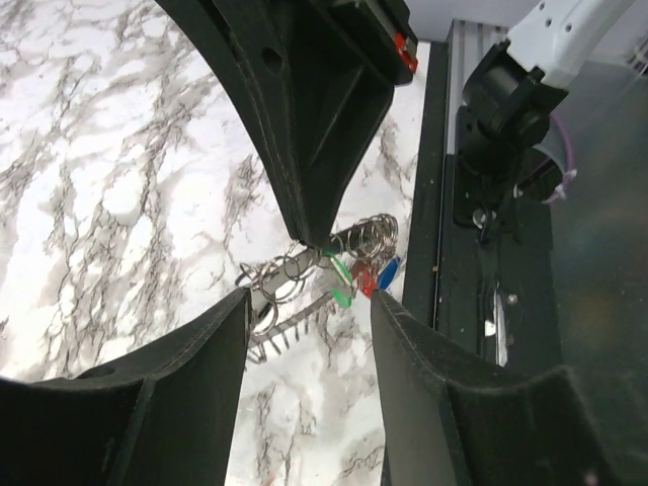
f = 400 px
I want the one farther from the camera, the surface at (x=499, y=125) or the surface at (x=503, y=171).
The surface at (x=503, y=171).
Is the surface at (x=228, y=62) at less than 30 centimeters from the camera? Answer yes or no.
Yes.
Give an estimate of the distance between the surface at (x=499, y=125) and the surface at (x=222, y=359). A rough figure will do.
38 centimeters.
